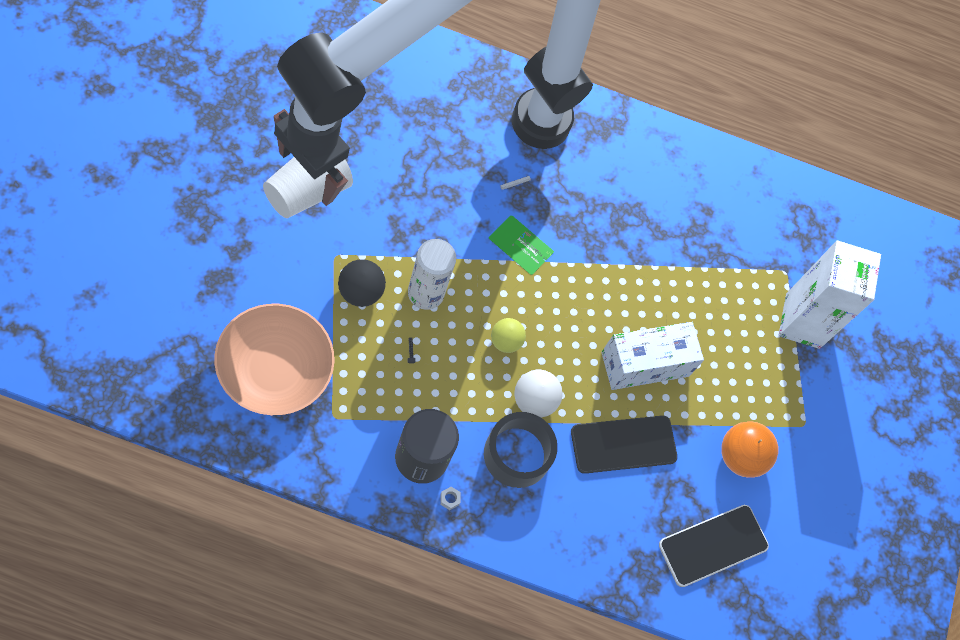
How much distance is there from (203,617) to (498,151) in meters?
1.099

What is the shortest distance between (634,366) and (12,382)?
84.1cm

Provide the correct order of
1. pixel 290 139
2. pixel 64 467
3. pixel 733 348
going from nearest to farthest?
1. pixel 290 139
2. pixel 733 348
3. pixel 64 467

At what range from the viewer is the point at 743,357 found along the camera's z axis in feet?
6.445

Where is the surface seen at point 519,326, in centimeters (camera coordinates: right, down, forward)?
(5.6, 0.9, 187.9)

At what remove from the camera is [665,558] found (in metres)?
1.828

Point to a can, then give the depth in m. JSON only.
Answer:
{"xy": [426, 446], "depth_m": 1.726}

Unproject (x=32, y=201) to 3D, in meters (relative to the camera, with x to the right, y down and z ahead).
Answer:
(-0.631, -0.167, 1.884)

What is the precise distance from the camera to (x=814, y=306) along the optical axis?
187.2 centimetres

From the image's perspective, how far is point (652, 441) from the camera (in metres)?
1.885

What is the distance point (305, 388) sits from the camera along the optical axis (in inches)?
72.18

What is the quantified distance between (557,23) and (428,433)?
56.7 centimetres

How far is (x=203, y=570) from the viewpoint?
8.366ft

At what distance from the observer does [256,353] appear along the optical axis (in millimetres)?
1848

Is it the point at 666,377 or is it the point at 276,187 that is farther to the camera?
the point at 666,377

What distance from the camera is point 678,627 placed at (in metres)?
1.802

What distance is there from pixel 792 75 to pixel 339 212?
5.287 ft

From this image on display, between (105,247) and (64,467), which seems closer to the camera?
(105,247)
